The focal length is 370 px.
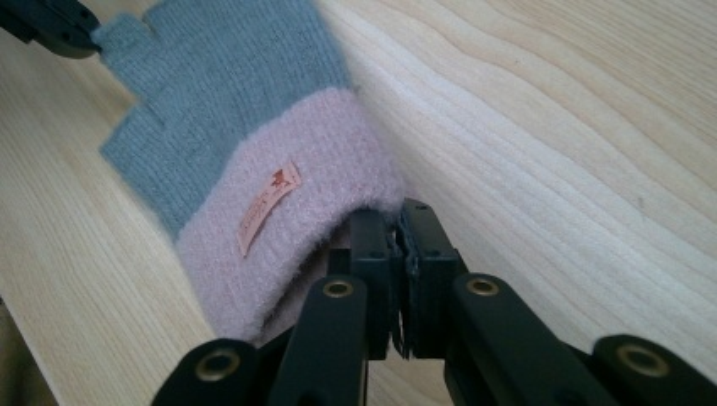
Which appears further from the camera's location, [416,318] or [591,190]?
[591,190]

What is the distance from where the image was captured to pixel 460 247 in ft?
0.477

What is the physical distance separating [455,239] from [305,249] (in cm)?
7.0

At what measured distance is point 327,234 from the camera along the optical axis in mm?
103

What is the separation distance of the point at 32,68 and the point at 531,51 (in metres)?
0.254

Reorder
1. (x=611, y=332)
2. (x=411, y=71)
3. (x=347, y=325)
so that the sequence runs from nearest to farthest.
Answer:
(x=347, y=325) < (x=611, y=332) < (x=411, y=71)

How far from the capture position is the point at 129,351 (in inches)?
5.80

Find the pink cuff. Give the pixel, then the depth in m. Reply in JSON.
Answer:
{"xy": [288, 220], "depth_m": 0.106}

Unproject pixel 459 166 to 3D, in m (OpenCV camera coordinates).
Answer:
(0.043, -0.016, 0.154)

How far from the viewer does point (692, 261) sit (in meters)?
0.135

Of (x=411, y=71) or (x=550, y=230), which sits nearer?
(x=550, y=230)

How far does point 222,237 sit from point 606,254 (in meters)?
0.143

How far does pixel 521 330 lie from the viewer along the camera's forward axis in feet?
0.197

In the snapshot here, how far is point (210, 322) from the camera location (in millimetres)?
125

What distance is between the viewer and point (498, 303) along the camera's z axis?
67 mm

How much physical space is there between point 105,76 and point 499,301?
0.213 meters

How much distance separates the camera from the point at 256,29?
6.79 inches

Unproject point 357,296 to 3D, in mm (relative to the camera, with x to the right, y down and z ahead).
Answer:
(0, 18, 69)
